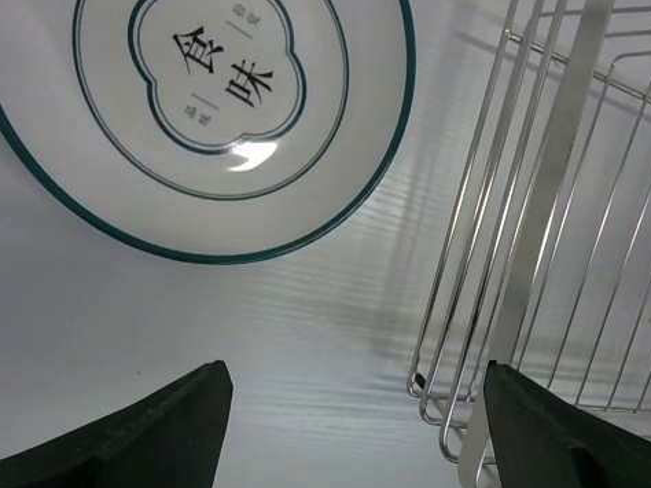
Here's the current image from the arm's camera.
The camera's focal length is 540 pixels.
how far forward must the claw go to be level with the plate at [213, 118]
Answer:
roughly 14.0 cm
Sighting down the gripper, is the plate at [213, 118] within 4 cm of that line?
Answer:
no
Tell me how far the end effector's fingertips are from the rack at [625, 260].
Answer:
roughly 28.1 cm
